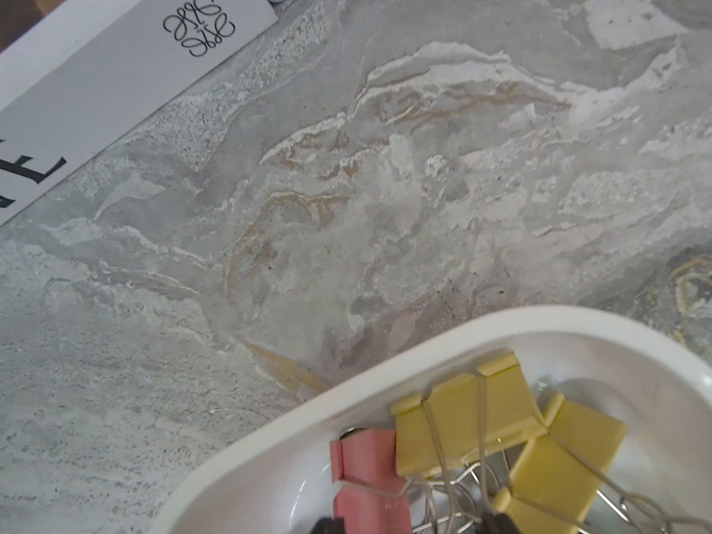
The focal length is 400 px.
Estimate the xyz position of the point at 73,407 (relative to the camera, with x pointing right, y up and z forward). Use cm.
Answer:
(-12.5, -6.1, 19.6)

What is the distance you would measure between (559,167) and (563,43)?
0.147 feet

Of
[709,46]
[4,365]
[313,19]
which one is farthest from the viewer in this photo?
[4,365]

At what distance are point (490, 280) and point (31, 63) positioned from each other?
181 mm

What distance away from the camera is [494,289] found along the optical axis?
148 millimetres

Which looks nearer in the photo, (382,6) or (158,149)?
(382,6)

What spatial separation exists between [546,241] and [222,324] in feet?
0.448

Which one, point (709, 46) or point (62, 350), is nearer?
point (709, 46)

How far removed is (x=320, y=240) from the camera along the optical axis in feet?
0.560

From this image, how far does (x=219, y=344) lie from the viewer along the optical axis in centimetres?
17.9

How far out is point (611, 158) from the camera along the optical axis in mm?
141

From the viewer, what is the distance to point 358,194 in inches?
6.61

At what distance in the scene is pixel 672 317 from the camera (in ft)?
0.421

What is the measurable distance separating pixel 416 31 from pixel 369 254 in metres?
0.087

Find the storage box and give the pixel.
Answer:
[531,327]

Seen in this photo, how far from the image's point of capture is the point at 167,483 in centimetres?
17.9

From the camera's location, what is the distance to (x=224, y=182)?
186mm

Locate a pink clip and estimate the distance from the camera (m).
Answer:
(377, 512), 0.130 m

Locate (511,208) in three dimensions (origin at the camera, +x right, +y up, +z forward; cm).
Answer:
(6.1, 2.1, 14.9)
